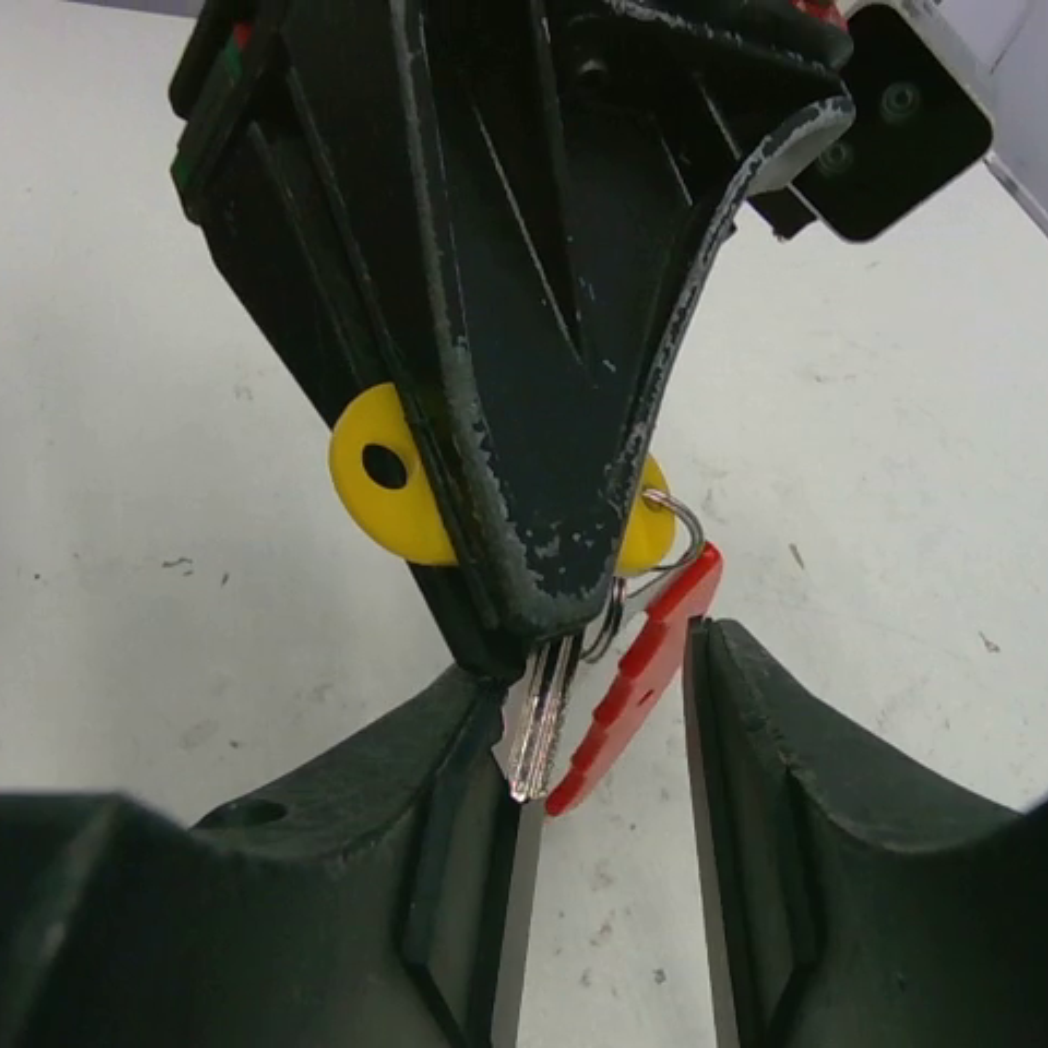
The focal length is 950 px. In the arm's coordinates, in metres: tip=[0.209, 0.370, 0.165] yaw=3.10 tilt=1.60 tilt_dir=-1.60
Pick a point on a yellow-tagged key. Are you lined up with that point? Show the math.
Yellow-tagged key: at (383, 485)
Spot straight below the gripper: (446, 956)
Offset right in the image: about -0.038 m
Offset up in the image: about -0.016 m (measured parallel to the ground, though from here the point appears above the landing spot)
Image right, in the arm's axes = (cos(yaw), sin(yaw)) = (cos(3.10), sin(3.10)) = (-0.999, 0.042)
Image up, in the arm's axes = (-sin(yaw), cos(yaw)) = (-0.042, -0.999)
Move = offset right * image right + offset up * image up = -0.038 * (-0.999, 0.042) + (-0.016) * (-0.042, -0.999) = (0.039, 0.014) m
Target = tip + move = (0.209, 0.370) + (0.039, 0.014) = (0.248, 0.384) m
Distance to move = sqrt(0.039^2 + 0.014^2) = 0.041 m
Lined up (within 0.02 m)? 0.041 >= 0.02, so no
